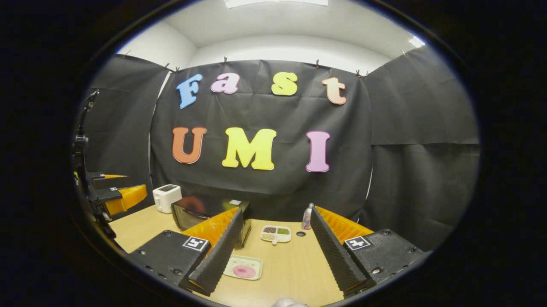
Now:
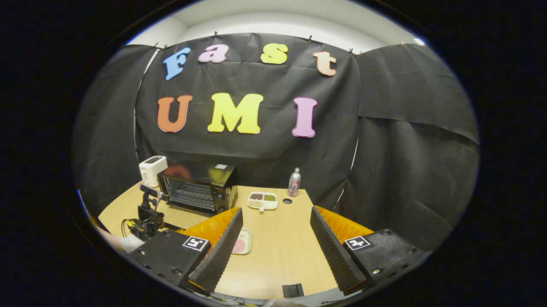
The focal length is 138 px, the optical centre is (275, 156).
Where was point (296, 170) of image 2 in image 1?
[311, 205]
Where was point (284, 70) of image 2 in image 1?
[295, 103]
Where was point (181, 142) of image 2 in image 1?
[196, 174]
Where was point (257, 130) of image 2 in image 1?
[271, 167]
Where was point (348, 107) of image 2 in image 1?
[361, 136]
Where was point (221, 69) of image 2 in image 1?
[233, 101]
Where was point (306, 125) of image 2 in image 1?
[320, 160]
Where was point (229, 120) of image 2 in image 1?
[243, 156]
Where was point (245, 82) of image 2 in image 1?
[257, 115]
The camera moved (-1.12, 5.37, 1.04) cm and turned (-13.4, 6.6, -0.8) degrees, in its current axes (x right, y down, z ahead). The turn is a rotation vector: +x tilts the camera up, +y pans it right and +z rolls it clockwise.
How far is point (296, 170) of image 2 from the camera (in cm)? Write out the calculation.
Same point in image 1: (311, 205)
Lens distortion: too large to triangulate
Depth by eye ≈ 79.0 cm
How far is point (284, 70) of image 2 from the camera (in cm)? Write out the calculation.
Same point in image 1: (295, 103)
Lens distortion: too large to triangulate
Depth by eye ≈ 82.3 cm
